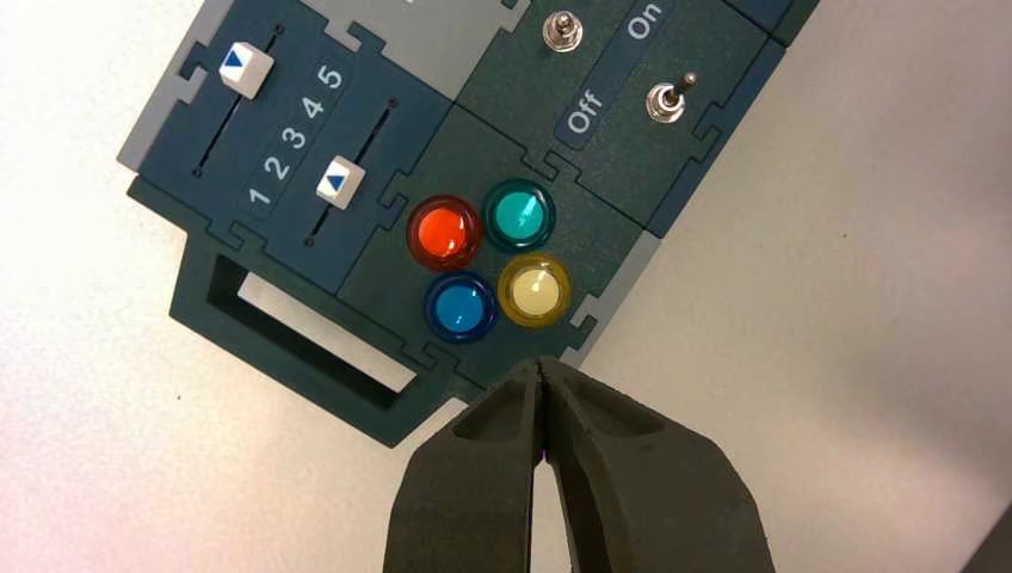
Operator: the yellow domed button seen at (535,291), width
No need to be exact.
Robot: About 32 mm
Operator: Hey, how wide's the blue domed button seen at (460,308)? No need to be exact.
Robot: About 31 mm
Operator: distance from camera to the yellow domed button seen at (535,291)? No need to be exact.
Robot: About 224 mm
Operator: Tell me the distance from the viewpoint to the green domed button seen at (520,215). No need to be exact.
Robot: About 219 mm
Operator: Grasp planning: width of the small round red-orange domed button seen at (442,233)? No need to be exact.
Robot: About 32 mm
